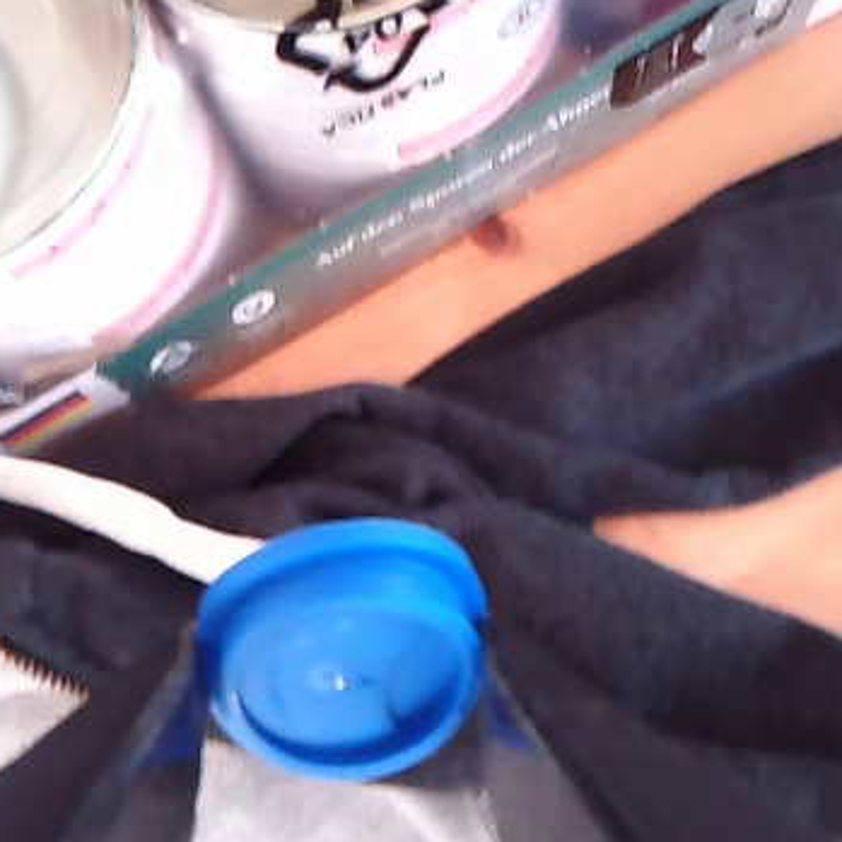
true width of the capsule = 1.2 in
